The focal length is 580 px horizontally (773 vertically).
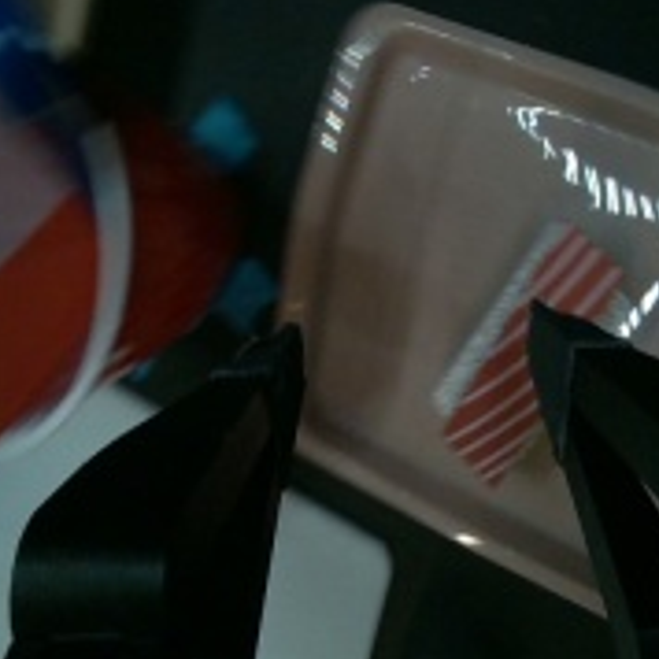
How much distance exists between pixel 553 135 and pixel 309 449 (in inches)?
5.62

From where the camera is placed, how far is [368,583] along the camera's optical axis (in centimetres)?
25.9

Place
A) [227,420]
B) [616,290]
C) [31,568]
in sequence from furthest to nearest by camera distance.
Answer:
[616,290], [227,420], [31,568]

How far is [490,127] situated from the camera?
0.230 metres

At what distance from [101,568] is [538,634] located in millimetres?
206

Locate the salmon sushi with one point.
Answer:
[549, 290]

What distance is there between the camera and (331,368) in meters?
0.259

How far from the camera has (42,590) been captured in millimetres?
76

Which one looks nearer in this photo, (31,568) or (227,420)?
(31,568)

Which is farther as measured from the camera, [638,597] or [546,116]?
[546,116]

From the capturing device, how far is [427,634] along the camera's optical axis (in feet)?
0.819

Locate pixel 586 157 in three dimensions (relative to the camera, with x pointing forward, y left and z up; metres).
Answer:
(0.217, -0.101, 0.051)

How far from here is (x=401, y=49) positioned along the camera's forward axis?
0.239 metres

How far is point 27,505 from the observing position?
332 millimetres

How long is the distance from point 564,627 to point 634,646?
0.145 metres

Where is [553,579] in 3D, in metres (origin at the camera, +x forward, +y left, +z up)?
(0.224, -0.087, -0.073)

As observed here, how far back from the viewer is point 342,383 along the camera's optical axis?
0.851 ft

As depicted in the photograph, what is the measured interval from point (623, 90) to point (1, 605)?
1.197ft
